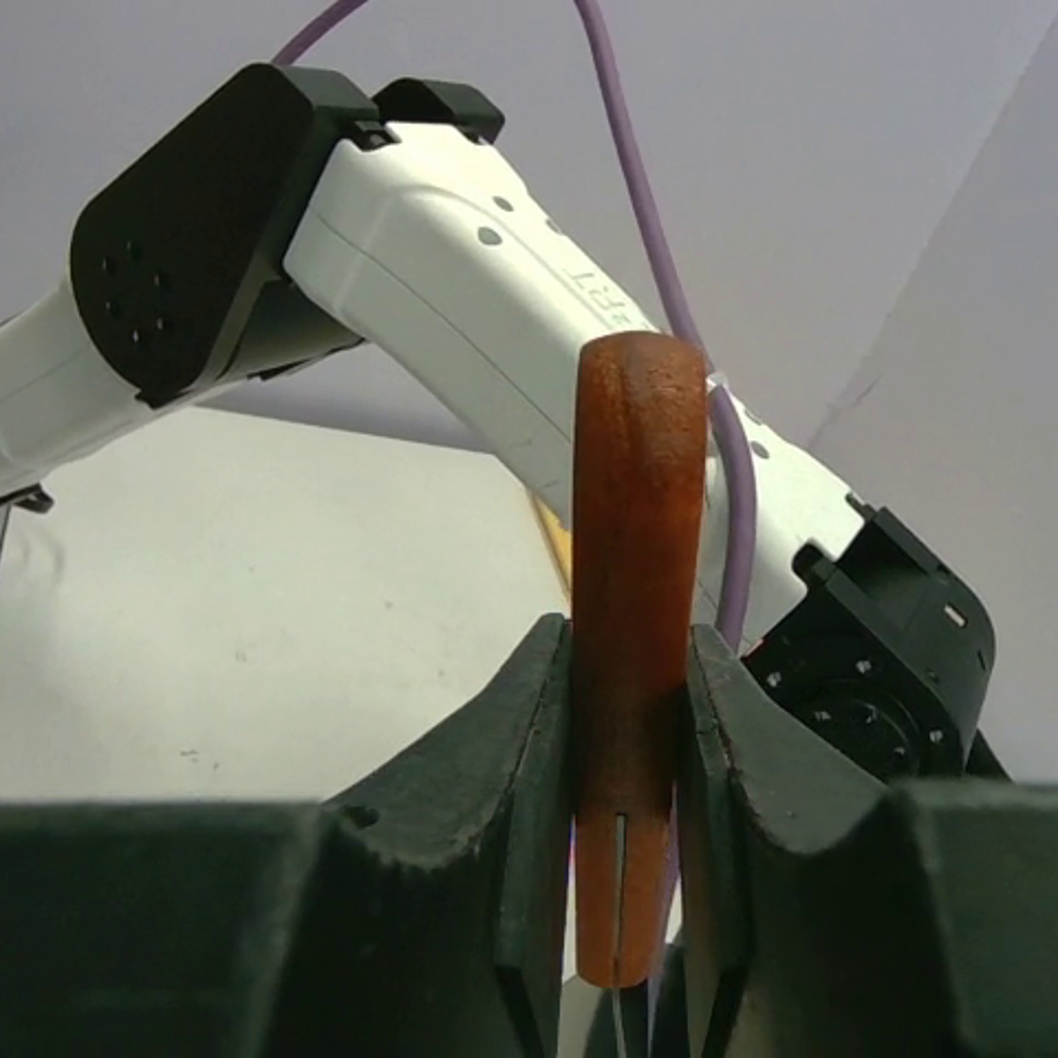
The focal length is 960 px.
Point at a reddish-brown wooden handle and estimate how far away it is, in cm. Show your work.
Pixel: (642, 369)
Opposite edges: (571, 658), (683, 661)
Size in pixels = √((683 - 571)² + (661 - 658)²) = 112 px
Actual size ≈ 1.3 cm
Distance from the camera = focal length × actual size / size in pixels = 960 × 1.3 / 112 = 11.1 cm
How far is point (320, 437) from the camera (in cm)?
82.7
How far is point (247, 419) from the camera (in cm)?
80.3
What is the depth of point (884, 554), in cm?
27.3
